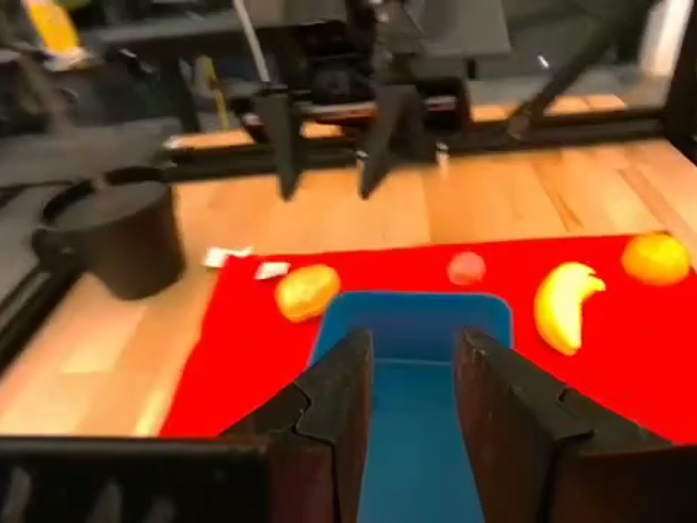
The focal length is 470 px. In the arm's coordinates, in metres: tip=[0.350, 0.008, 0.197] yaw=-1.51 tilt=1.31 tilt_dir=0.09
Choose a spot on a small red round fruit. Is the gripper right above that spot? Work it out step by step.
Small red round fruit: pixel (466, 263)
Where the gripper would land: below the image
Error right in the image ≈ 0.056 m
Error up in the image ≈ 0.275 m
Image right, in the arm's axes = (cos(yaw), sin(yaw)) = (cos(-1.51), sin(-1.51)) = (0.061, -0.998)
Image up, in the arm's axes = (-sin(yaw), cos(yaw)) = (0.998, 0.061)
Move = error right · image right + error up · image up = 0.056 · (0.061, -0.998) + 0.275 · (0.998, 0.061) = (0.278, -0.039) m
Goal = tip + move = (0.350, 0.008) + (0.278, -0.039) = (0.628, -0.031) m
Length of the move = √(0.278² + (-0.039)²) = 0.281 m
Lined up (within 0.02 m)? 0.281 ≥ 0.02, so no
